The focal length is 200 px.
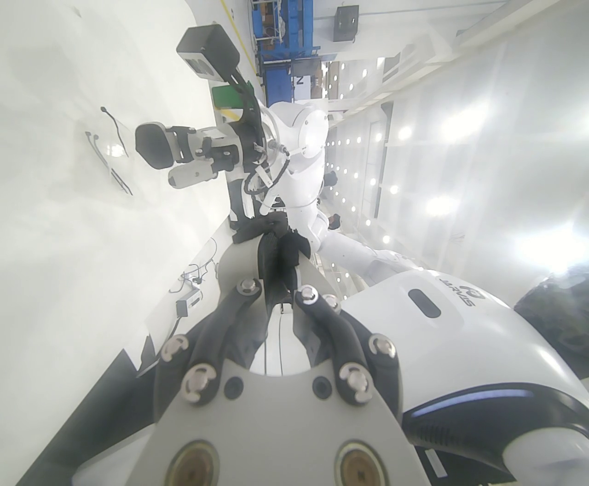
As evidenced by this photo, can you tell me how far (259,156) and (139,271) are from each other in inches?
10.57

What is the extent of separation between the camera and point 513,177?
14.113ft

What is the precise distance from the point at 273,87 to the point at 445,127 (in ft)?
14.74

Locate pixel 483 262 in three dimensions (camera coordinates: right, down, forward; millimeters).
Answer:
(5000, 514, 5132)

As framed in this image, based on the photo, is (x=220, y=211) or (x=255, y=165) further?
(x=220, y=211)

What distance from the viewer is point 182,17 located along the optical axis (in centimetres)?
52.7

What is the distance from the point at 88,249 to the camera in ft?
0.83

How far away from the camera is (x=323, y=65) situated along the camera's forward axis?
5842mm

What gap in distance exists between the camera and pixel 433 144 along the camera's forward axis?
5.39 m

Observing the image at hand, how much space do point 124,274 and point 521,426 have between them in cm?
56.7

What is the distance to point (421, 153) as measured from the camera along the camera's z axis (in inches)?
222.83

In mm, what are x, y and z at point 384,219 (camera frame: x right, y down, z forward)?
(3430, -755, 6983)

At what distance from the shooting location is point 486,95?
4.38m

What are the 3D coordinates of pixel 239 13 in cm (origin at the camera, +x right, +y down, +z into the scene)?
(-81.5, -429.1, 387.0)

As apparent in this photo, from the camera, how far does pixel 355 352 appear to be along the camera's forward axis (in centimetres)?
6.9

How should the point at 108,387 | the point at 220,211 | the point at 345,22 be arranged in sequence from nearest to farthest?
the point at 108,387
the point at 220,211
the point at 345,22

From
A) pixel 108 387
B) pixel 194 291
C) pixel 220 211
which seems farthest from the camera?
pixel 194 291

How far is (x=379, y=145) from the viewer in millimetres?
6478

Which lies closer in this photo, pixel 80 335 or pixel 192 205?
pixel 80 335

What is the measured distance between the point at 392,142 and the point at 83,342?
301.35 inches

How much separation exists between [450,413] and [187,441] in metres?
0.38

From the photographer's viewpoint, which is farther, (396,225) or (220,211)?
(396,225)
